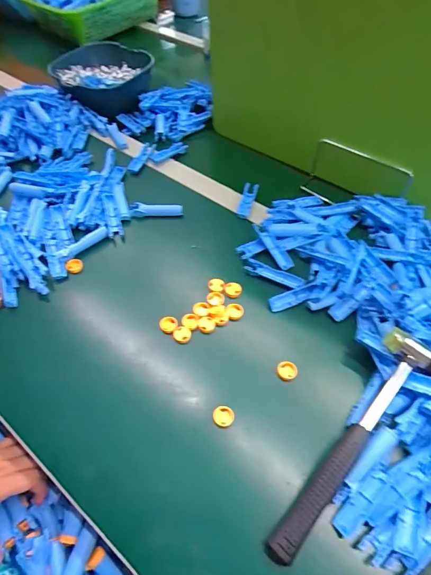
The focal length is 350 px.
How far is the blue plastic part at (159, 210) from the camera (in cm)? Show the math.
Edges: (130, 210), (183, 210)
Physical size ~ 8.2 cm
Apparent size = 183 - 130 = 53 px
Distance from the camera = focal length * physical size / apparent size = 350 * 8.2 / 53 = 54.2 cm
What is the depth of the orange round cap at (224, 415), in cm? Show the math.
Edges: (223, 405), (223, 428)
Physical size ~ 2.4 cm
Apparent size = 428 - 405 = 23 px
Distance from the camera = focal length * physical size / apparent size = 350 * 2.4 / 23 = 36.5 cm
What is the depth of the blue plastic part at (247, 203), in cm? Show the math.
Edges: (255, 184), (243, 219)
Physical size ~ 5.8 cm
Apparent size = sqrt((255 - 243)**2 + (219 - 184)**2) = 37 px
Distance from the camera = focal length * physical size / apparent size = 350 * 5.8 / 37 = 54.9 cm
